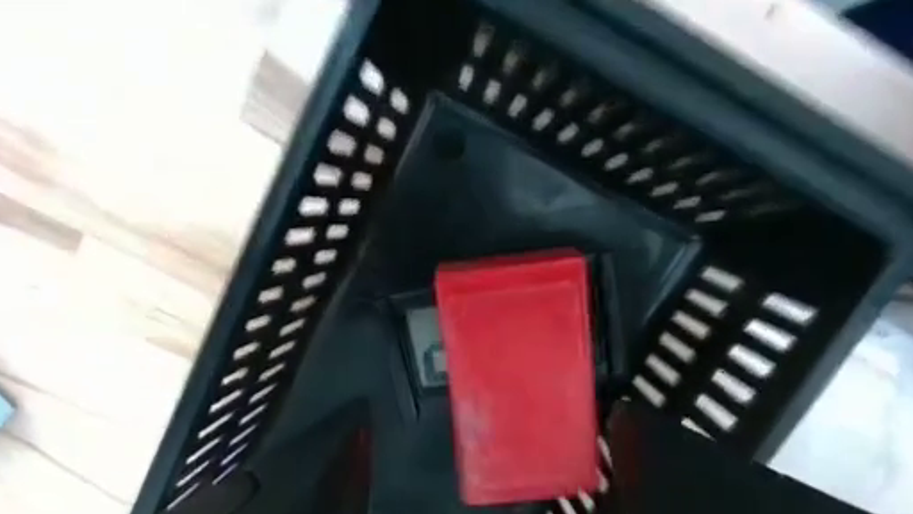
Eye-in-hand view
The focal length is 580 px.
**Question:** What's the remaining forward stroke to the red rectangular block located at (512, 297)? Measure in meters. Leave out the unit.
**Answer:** 0.032

